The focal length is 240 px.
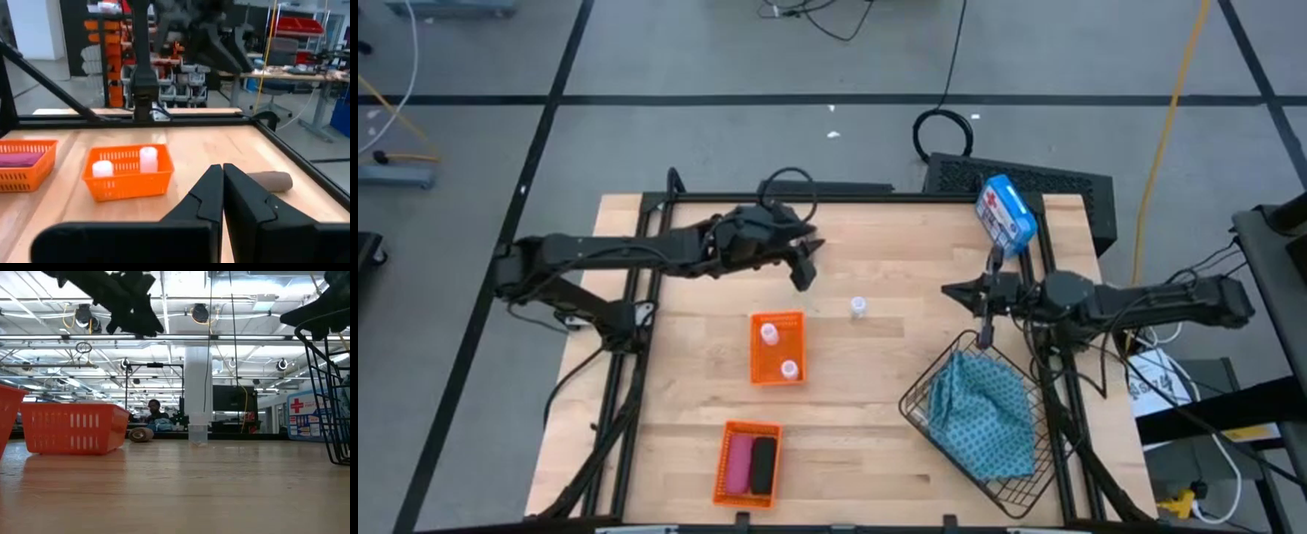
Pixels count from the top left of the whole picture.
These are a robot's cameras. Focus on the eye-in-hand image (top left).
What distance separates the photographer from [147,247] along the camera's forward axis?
0.119 feet

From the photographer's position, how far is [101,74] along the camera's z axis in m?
2.659

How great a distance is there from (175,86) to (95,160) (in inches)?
78.44

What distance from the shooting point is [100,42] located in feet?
7.812

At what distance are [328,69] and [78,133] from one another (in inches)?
112.62

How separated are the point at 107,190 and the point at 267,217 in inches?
14.93

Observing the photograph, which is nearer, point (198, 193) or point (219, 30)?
point (198, 193)

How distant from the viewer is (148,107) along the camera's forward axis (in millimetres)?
721

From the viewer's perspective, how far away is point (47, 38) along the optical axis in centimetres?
474.4

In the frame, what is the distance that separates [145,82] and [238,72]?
407mm

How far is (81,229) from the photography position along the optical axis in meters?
0.036

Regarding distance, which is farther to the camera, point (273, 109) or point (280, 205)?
point (273, 109)

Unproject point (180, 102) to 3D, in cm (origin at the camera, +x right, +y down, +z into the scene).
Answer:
(6.0, -28.8, 238.6)

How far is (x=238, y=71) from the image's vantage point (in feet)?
1.000

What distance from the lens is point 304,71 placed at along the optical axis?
248.1cm

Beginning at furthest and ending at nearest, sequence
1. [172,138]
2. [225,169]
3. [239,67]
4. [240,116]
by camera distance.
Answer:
[240,116] > [172,138] > [239,67] > [225,169]

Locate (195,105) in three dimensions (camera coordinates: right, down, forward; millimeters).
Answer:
(218, -265, 2425)
